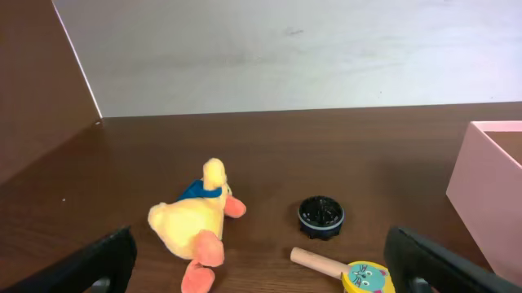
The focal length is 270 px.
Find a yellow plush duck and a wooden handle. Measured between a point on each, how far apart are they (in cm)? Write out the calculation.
Yellow plush duck: at (185, 220), depth ≈ 26.7 cm
Wooden handle: at (303, 257), depth ≈ 26.9 cm
Offset across the image ≈ 12.6 cm
Depth offset = 26.9 - 26.7 = 0.2 cm
Distance = √(offset across the image² + depth offset²) = √(12.6² + 0.2²) = 12.6 cm
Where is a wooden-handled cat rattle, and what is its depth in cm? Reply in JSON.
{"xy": [363, 276], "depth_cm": 23.8}
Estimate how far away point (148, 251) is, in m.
0.31
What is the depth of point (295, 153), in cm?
46.2
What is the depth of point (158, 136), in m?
0.58
